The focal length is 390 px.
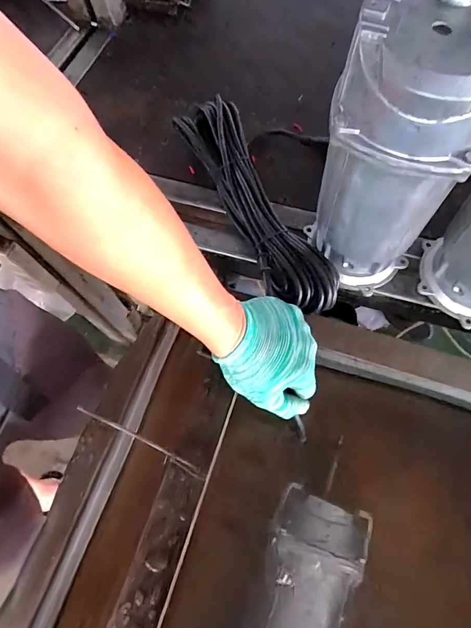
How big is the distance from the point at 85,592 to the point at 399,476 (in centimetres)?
43.6

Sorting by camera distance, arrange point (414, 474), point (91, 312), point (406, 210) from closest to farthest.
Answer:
point (406, 210) → point (414, 474) → point (91, 312)

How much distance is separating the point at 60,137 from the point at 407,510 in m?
0.61

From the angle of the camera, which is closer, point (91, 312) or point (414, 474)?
point (414, 474)

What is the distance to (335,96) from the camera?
0.988 feet

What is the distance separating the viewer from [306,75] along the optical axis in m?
0.73

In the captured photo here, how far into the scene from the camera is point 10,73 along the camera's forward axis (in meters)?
0.19

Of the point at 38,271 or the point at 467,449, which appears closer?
the point at 467,449

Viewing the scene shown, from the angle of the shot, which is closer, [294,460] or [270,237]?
[270,237]

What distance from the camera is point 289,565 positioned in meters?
0.47

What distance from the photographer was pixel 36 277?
32.02 inches

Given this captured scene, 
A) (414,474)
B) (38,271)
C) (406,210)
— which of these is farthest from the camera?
(38,271)

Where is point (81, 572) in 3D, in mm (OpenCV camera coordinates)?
(-187, 317, 520)

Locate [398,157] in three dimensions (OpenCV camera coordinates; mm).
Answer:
(125, -119, 278)

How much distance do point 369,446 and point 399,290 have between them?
246mm

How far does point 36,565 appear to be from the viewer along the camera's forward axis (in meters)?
0.42

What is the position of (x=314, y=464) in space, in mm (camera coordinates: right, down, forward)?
(117, 219, 576)

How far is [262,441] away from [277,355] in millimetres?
254

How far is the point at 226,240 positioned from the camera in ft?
1.77

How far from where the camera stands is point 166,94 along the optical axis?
2.209ft

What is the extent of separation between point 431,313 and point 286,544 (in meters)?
0.34

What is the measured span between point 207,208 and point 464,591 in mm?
615

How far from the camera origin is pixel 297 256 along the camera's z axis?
461 millimetres
